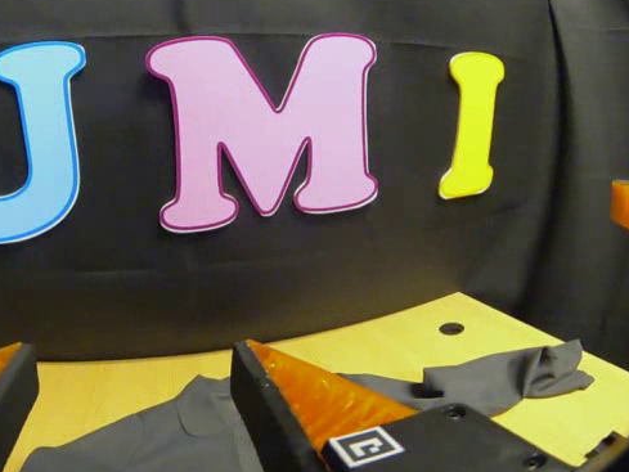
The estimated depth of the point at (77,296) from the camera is 57.4 centimeters.
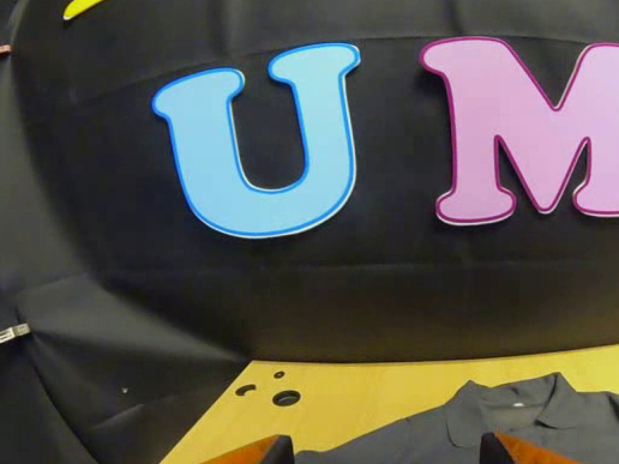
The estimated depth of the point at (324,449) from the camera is 48.2 centimeters.
